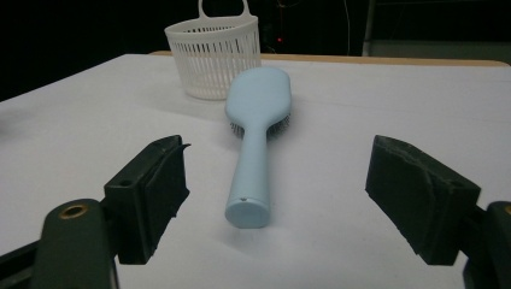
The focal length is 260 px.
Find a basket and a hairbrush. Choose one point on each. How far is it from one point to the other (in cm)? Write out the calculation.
Basket: pixel (215, 55), depth ≈ 33.0 cm
Hairbrush: pixel (256, 127), depth ≈ 24.3 cm
Gap across the image ≈ 10.8 cm
Depth gap = 33.0 - 24.3 = 8.7 cm
Distance = √(gap across the image² + depth gap²) = √(10.8² + 8.7²) = 13.9 cm
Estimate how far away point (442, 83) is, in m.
0.33
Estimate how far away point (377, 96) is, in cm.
32.4
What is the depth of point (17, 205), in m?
0.24
